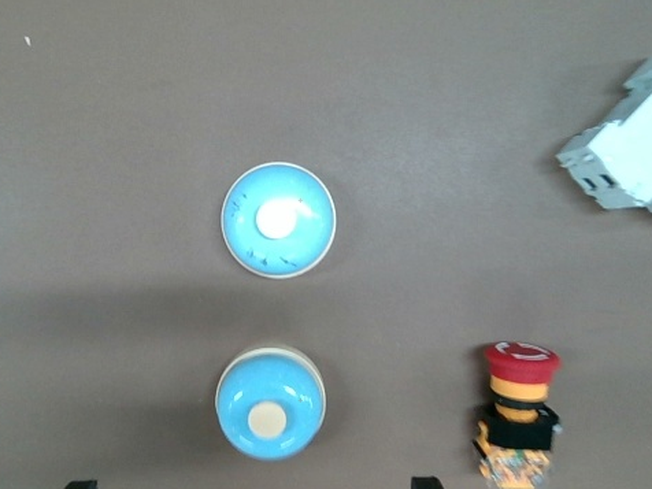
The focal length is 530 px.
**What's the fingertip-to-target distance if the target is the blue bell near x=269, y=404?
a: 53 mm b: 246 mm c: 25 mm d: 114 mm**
d

